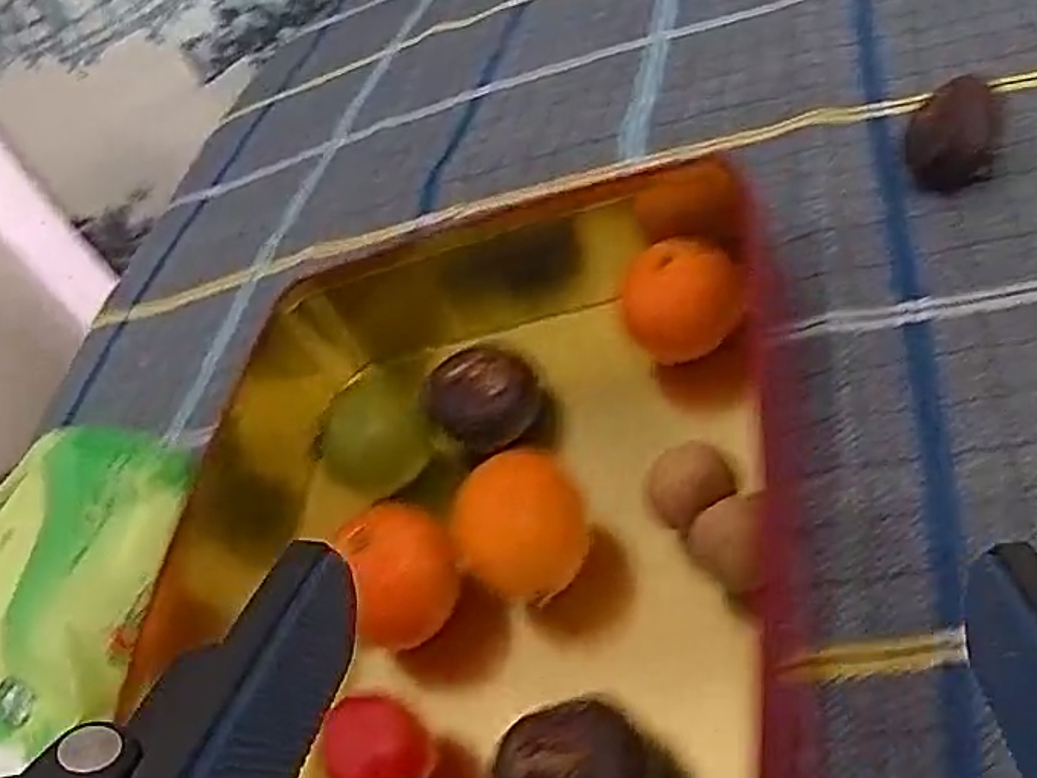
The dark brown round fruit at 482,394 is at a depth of 28.8 cm.
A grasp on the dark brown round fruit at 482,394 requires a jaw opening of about 3.5 cm.
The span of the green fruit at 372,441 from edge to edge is 3.7 cm.
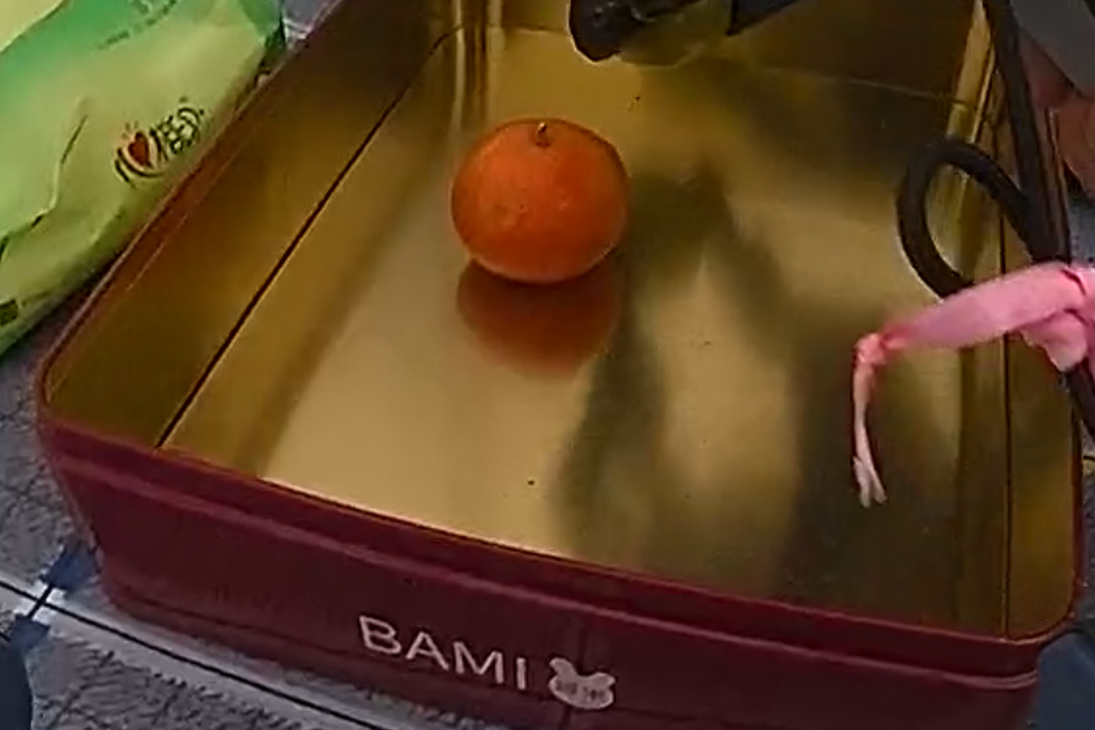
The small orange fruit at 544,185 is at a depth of 27.1 cm.
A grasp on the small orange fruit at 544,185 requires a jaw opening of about 4.1 cm.
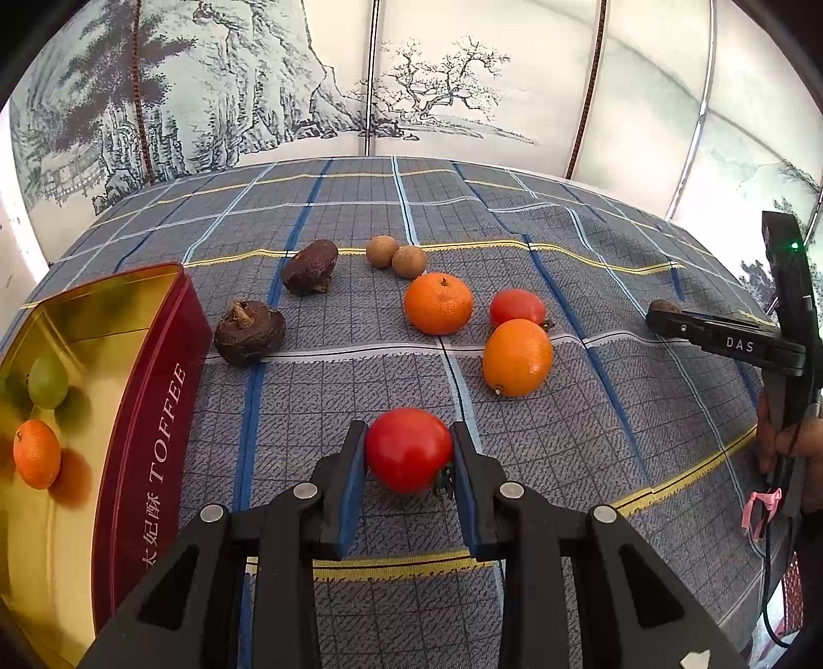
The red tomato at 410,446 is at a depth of 9.9 cm.
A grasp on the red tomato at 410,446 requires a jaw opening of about 2.8 cm.
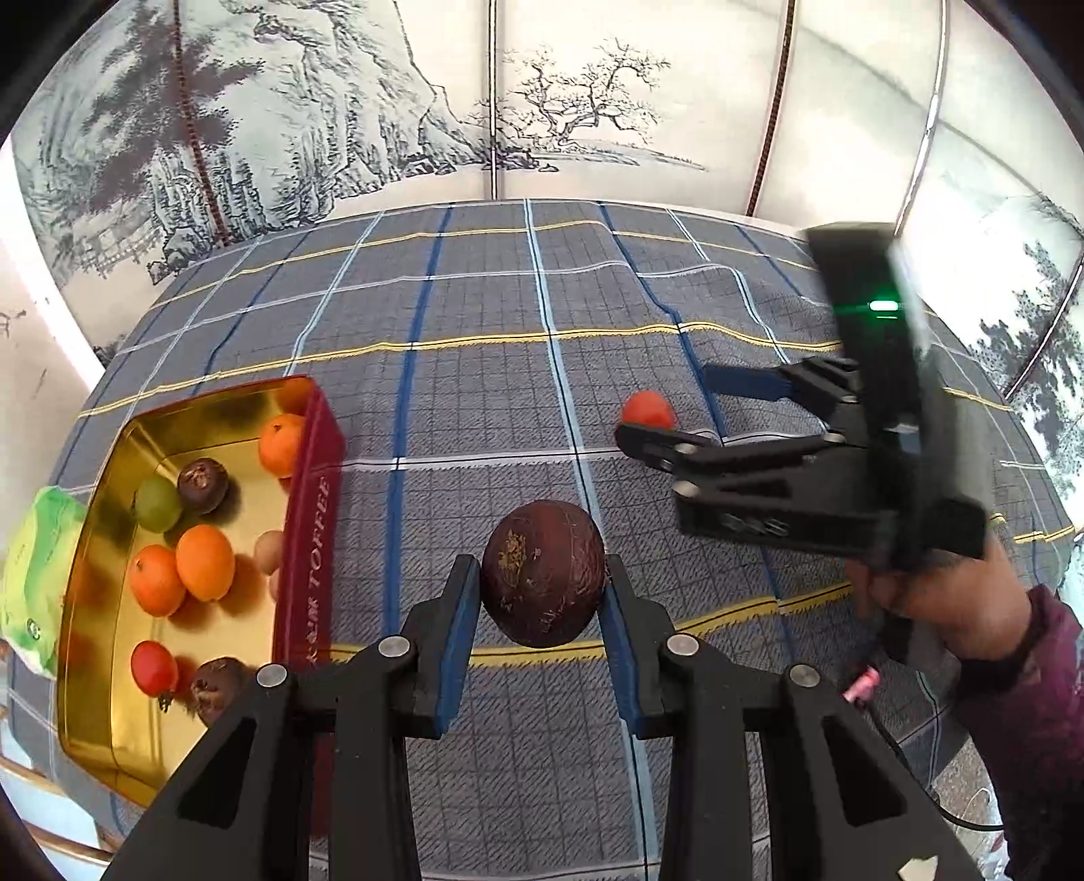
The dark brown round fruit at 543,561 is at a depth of 10.4 cm.
